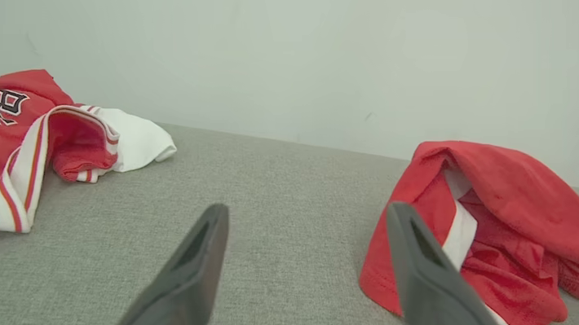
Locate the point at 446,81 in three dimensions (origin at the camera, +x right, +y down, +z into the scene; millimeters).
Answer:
(284, -146, 722)

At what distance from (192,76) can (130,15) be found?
0.427 ft

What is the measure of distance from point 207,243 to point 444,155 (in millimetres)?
203

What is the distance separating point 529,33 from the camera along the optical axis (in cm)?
70.0

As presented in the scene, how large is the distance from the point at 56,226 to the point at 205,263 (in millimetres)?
234

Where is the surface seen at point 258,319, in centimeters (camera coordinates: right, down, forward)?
(-1.8, 9.2, 23.2)

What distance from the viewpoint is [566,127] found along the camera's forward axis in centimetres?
77.5

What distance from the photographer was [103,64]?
0.672 metres

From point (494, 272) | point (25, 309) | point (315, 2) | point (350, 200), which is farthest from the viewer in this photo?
point (315, 2)

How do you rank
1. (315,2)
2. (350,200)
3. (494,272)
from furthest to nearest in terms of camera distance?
(315,2)
(350,200)
(494,272)

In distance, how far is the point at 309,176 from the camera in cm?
40.0

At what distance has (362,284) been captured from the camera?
0.871 ft

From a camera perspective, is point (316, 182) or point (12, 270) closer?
point (12, 270)

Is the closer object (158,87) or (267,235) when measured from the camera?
(267,235)

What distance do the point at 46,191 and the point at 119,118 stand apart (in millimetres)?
126

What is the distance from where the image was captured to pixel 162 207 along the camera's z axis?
1.012 feet

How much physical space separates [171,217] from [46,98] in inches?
8.77

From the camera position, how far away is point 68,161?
318 millimetres

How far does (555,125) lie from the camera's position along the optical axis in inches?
30.39

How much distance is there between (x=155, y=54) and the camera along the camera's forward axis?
0.671 metres

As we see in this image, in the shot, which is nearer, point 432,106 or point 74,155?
point 74,155

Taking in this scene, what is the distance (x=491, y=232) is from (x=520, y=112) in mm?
577

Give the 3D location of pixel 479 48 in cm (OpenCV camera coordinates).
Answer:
(33.6, -20.2, 70.3)
